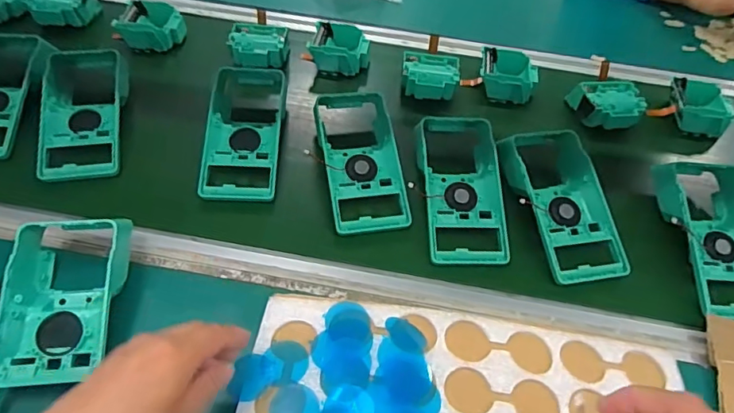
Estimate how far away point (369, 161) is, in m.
0.536
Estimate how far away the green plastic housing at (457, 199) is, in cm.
54.8
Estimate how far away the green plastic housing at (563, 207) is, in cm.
53.6
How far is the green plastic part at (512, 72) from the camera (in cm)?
68.7
